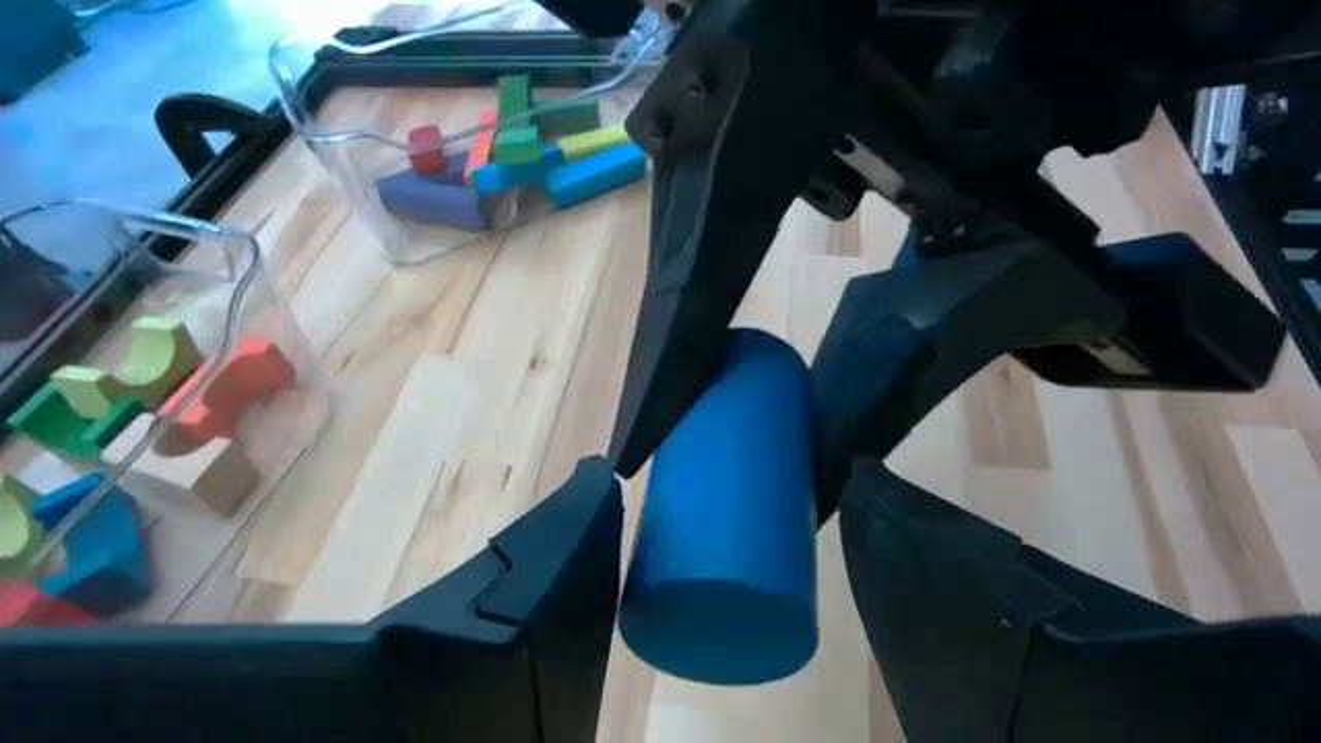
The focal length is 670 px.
Question: How long is the blue cylinder physically? Answer in cm. A rough figure will do.
Answer: I'd guess 5 cm.

Question: What width must the gripper clear to close on the blue cylinder? Answer in cm. A rough figure will do.
Answer: I'd say 3 cm.

Question: how far away is the green block located at (517, 141) from the camera in this shot
Answer in cm. A rough figure will do.
Answer: Its depth is about 47 cm.

Question: Next, the distance between the red block located at (424, 137) and the green block located at (517, 141). Answer in cm. A rough figure will do.
Answer: roughly 10 cm

Question: Is the blue cylinder farther from the camera than the red block located at (424, 137), or is it the other way around?
Answer: The red block is deeper.

